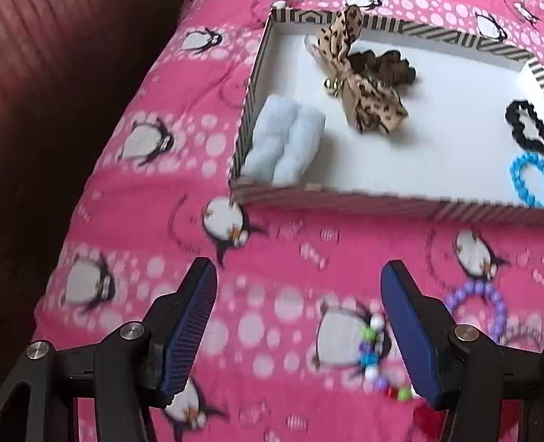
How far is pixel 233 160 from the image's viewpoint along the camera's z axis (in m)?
0.226

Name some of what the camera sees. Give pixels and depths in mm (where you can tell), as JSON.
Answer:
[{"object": "brown scrunchie", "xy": [384, 68], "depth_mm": 284}, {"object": "purple bead bracelet", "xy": [475, 308]}, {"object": "leopard bow", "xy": [354, 79], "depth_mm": 280}, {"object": "pale blue fluffy scrunchie", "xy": [285, 145], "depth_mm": 229}]

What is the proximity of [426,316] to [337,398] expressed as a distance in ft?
0.457

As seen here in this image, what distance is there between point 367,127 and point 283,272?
142 mm

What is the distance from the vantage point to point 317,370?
0.659ft

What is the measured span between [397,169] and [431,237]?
2.50 inches

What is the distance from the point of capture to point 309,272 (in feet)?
0.752

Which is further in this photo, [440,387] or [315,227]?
[315,227]

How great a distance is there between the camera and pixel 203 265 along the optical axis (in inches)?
4.43

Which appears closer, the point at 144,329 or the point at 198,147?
the point at 144,329

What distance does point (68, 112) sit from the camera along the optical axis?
360mm

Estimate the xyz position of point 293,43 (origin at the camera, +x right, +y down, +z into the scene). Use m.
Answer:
(0.021, -0.190, 0.331)

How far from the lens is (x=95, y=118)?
420 millimetres

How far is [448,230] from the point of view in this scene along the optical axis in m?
0.236

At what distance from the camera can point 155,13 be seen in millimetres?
491

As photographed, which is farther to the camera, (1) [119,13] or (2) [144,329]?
(1) [119,13]

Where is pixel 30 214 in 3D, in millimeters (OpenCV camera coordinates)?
(-282, 1, 324)

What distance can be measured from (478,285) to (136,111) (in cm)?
32.7
